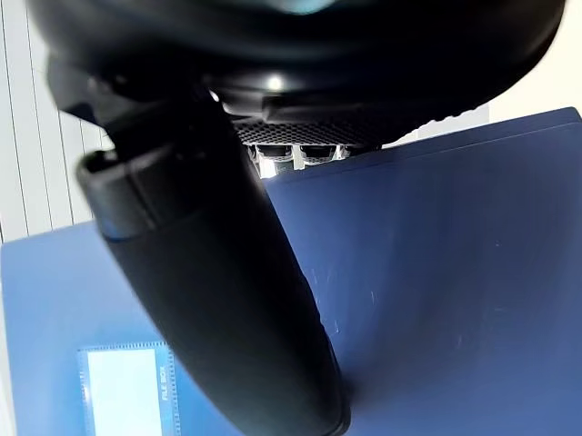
camera-to-spot at pixel x=36, y=324 distance (cm): 14.6
line length the spot at pixel x=18, y=282 to the spot at pixel x=446, y=361 (cm): 21.7
the spot at pixel x=18, y=282 distance from lens (cm): 14.9
the spot at pixel x=501, y=421 observed depth (cm): 10.4
camera range to the spot at pixel x=446, y=361 (cm): 10.9
Distance (the spot at pixel x=36, y=324, the spot at pixel x=388, y=422) (cm): 18.2
the spot at pixel x=388, y=422 camera range (cm): 10.9
distance camera to the spot at pixel x=271, y=332 (cm): 6.4
